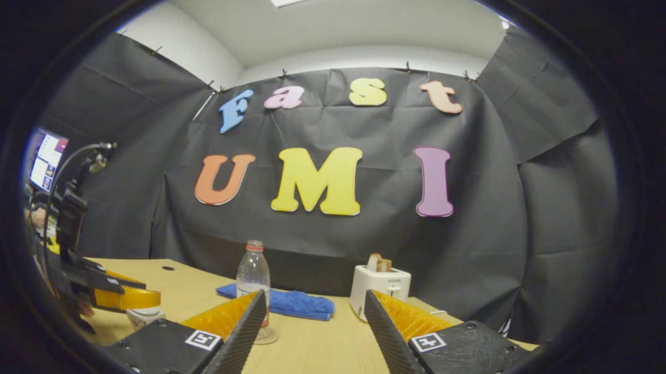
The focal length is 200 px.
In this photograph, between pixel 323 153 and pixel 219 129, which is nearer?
pixel 323 153

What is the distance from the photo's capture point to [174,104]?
1.080 meters

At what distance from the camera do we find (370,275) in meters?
0.457

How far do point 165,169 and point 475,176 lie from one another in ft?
5.804

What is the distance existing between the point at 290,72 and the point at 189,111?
898 millimetres

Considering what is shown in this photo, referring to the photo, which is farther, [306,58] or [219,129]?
[306,58]

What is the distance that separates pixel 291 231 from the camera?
0.741m

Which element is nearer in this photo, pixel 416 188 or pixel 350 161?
pixel 416 188

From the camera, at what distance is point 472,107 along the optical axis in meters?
0.796

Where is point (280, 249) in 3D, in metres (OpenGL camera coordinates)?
(-0.203, -0.272, -0.714)

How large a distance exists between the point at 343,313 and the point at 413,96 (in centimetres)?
118.0

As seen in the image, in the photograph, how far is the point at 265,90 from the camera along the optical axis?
3.998ft

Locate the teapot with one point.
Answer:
(145, 315)

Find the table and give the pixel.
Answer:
(318,362)

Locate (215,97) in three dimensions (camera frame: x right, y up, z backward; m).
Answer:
(-1.024, 0.950, -1.399)

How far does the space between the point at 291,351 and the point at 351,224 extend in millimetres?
530

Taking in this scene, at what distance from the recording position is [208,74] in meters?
1.693

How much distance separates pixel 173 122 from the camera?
1.084m

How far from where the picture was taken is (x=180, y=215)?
870 millimetres
